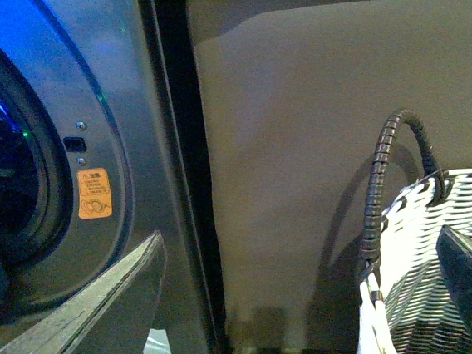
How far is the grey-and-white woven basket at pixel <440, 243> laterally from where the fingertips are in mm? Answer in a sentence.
I need to move sideways to line up with the grey-and-white woven basket at pixel <440, 243>, and the move is 44 mm right.
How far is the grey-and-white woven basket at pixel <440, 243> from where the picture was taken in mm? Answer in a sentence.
The estimated depth of the grey-and-white woven basket at pixel <440, 243> from the camera is 98 mm.
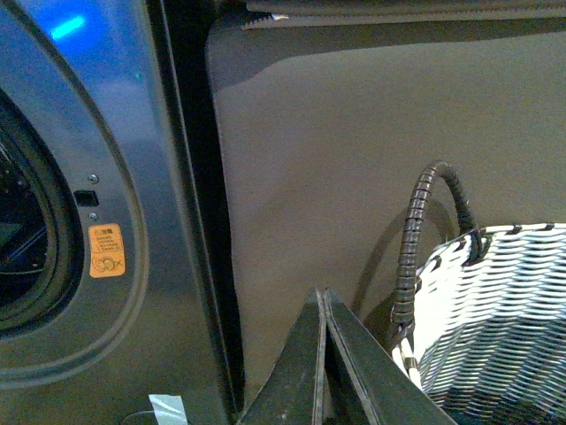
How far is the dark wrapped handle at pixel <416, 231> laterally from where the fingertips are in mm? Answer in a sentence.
I need to move sideways to line up with the dark wrapped handle at pixel <416, 231>, and the move is 66 mm right.
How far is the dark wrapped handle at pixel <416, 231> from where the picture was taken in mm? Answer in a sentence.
The estimated depth of the dark wrapped handle at pixel <416, 231> from the camera is 197 mm.
